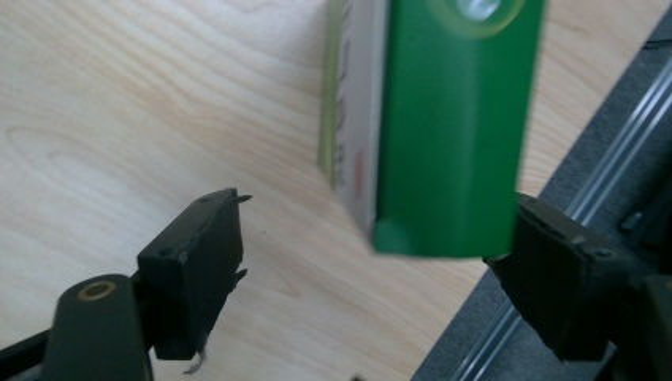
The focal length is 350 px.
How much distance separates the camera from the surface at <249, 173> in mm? 194 mm
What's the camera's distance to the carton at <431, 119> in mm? 58 mm
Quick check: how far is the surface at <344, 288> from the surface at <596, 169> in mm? 1030 mm
